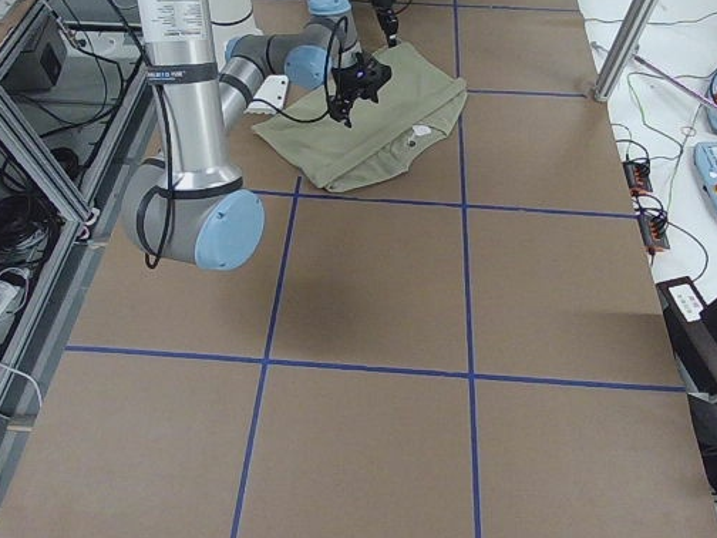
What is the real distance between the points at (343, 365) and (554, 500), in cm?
42.8
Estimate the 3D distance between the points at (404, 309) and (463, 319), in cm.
12.0
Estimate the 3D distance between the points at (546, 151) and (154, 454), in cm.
110.0
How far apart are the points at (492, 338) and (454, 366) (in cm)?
10.0
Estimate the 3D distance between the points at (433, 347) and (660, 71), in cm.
123.9
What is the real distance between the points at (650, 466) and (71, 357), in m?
1.085
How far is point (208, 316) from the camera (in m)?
1.073
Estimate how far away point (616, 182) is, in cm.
127.3
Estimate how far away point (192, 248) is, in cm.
71.2
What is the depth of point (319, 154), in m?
1.315
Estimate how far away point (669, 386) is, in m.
0.988
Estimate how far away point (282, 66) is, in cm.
95.1
